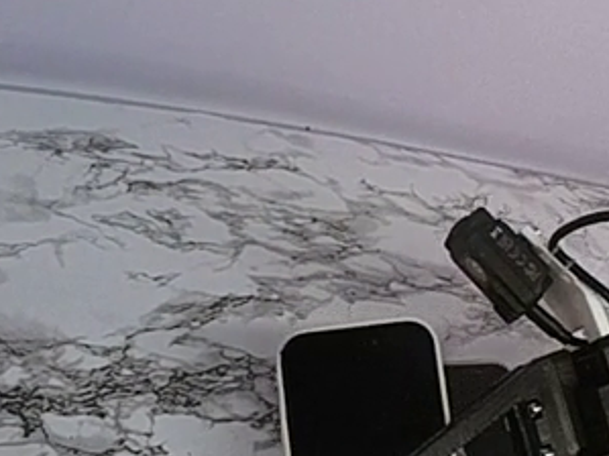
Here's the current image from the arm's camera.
Need the farther of the surface at column 111, row 98 and the surface at column 534, row 269 from the camera.
Answer:
The surface at column 111, row 98.
Which is the more faraway one, the surface at column 198, row 426 or the surface at column 487, row 174?
Answer:
The surface at column 487, row 174.
how far away is the surface at column 176, row 343 from the camera in this shot
Answer:
40cm.
Relative to the camera, is the surface at column 227, row 121 farther off than the surface at column 23, row 100? True or false?
Answer:
True.
